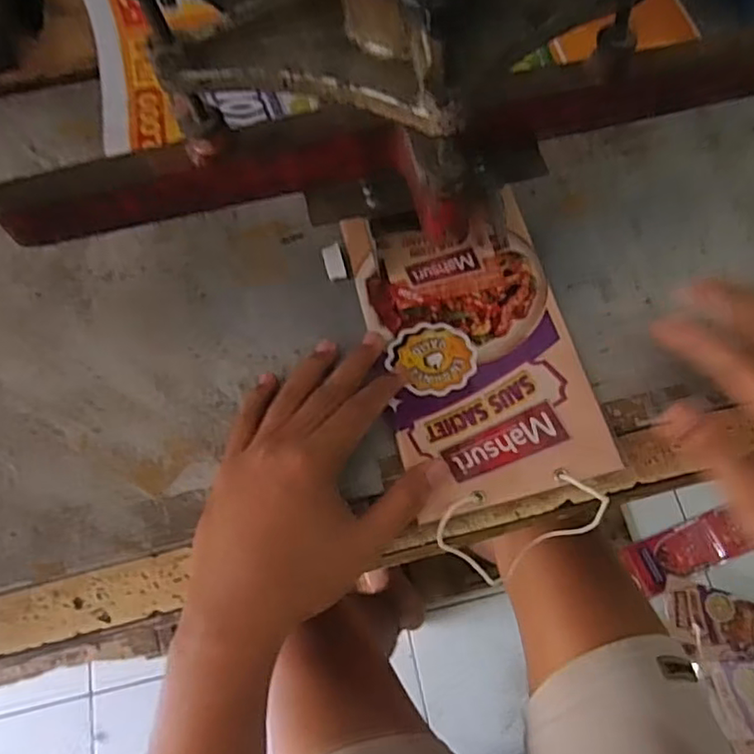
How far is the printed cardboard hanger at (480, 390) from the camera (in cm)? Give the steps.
Endpoints: (342, 221), (443, 546)
Real size ≈ 21.6 cm
Size in pixels = sqrt((443 - 342)^2 + (546 - 221)^2) = 340 px
Focal length ≈ 620 px
Depth = focal length * real size / size in pixels = 620 * 21.6 / 340 = 39.4 cm
